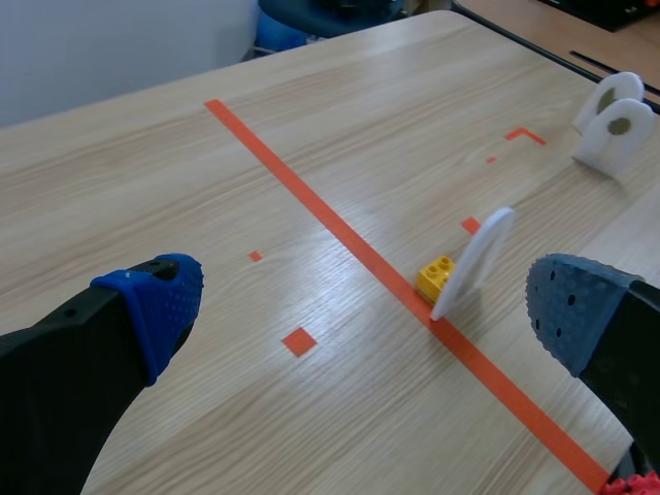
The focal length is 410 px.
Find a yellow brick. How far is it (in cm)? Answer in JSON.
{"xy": [436, 275], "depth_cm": 34.1}
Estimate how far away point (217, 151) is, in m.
0.44
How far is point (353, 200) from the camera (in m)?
0.41
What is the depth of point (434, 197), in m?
0.43
